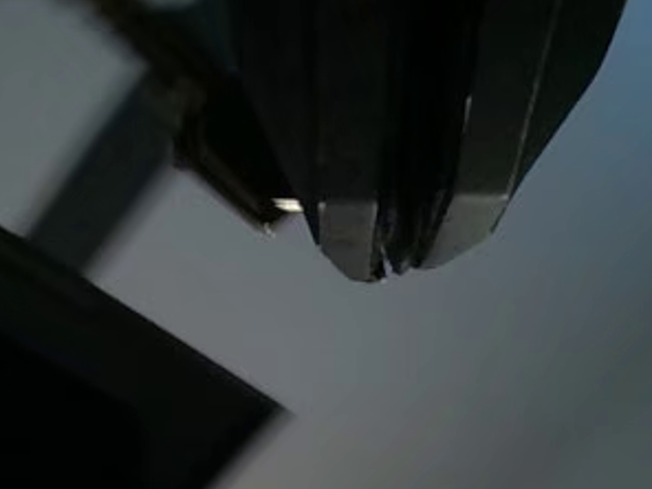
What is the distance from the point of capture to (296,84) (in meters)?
0.075

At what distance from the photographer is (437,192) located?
82 mm

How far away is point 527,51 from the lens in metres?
0.072

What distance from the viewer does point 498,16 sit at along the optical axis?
6.8 centimetres

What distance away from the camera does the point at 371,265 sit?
0.309 ft

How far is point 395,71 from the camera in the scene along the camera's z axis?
0.071 meters

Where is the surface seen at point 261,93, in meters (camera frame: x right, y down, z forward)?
(-0.006, -0.013, 0.079)

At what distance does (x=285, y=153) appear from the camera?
83 mm

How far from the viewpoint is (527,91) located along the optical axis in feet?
0.243

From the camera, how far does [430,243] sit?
0.292 feet
